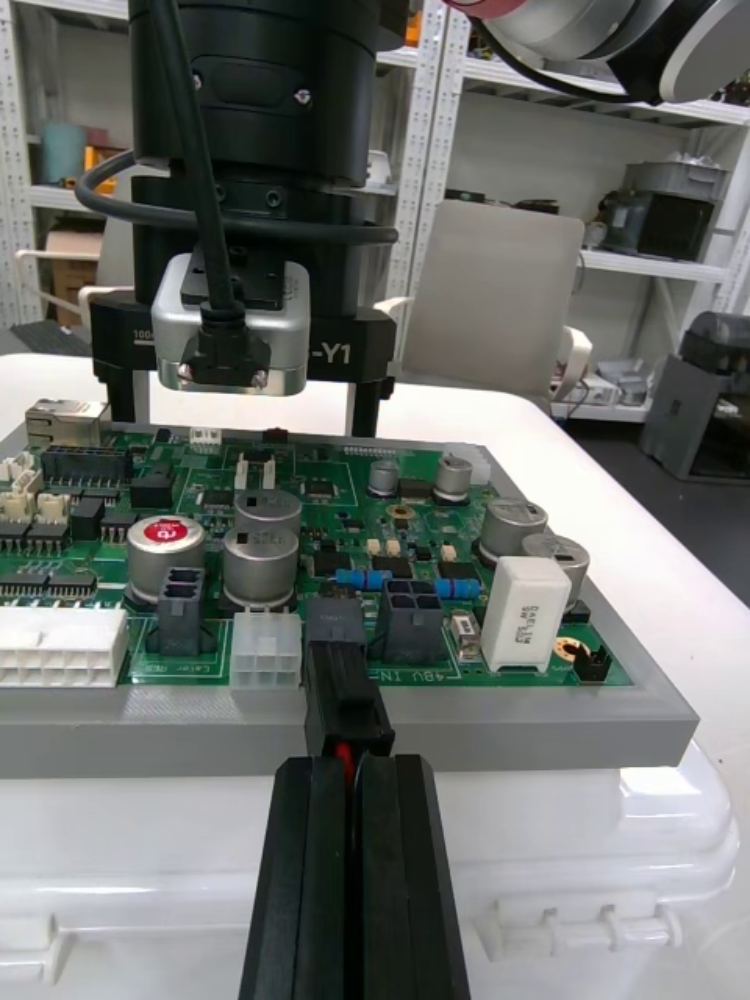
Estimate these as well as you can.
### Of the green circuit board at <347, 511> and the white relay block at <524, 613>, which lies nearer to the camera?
Going with the white relay block.

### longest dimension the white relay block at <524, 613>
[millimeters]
around 24 mm

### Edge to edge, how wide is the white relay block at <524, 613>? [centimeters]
1.5 cm or so.

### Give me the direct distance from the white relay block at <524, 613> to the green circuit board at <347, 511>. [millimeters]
They're about 82 mm apart.

